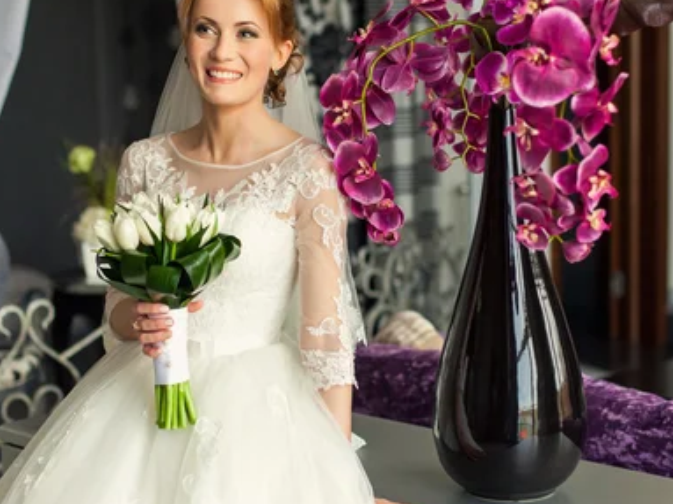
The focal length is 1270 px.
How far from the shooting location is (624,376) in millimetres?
4464

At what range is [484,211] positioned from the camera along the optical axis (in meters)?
1.78

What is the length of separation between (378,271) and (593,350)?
2218 mm

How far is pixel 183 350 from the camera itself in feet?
5.85

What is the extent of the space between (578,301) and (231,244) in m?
5.88

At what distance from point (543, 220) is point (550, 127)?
0.41ft

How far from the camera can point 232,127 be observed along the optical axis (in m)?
1.96

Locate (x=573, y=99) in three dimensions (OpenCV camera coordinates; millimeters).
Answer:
(291, -188, 1551)

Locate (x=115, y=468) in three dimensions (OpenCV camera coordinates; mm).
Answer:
(-307, 300, 1761)

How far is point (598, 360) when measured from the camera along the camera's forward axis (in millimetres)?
6605

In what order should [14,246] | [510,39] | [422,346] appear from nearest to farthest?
[510,39]
[422,346]
[14,246]

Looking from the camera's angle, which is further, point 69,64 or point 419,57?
point 69,64

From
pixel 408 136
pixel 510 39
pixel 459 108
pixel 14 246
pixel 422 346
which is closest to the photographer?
pixel 510 39

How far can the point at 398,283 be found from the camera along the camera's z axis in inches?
205

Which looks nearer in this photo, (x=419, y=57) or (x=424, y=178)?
(x=419, y=57)

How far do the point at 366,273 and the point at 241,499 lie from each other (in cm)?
334

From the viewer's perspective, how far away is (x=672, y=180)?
6.98 metres

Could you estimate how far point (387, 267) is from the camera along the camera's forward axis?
5081 mm

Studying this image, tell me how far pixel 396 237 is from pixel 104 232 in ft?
1.37

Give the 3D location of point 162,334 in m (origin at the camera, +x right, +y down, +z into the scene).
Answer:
(-0.24, 0.11, 1.75)

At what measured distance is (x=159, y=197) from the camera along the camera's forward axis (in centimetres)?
182

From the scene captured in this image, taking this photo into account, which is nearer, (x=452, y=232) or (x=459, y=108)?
(x=459, y=108)

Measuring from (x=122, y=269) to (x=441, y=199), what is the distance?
3.82 metres
